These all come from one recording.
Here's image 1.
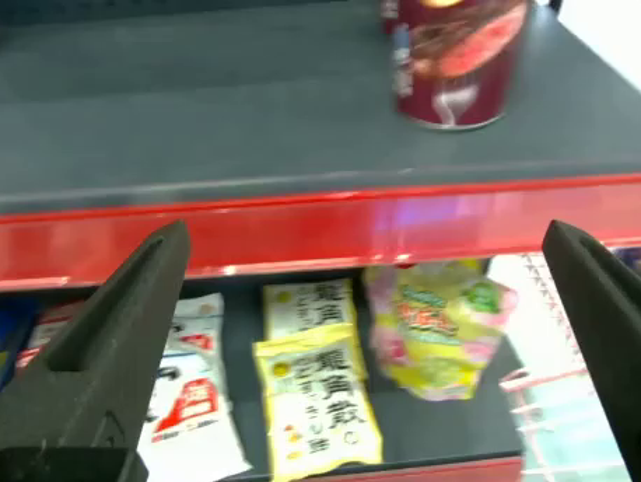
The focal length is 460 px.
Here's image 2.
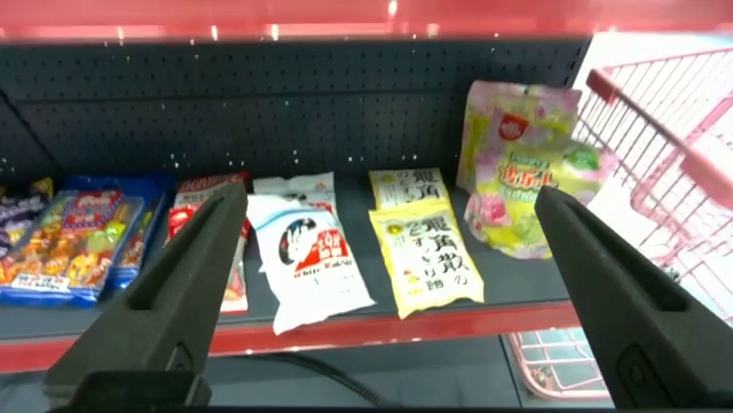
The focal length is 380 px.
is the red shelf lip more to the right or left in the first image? right
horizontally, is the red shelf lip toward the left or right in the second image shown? left
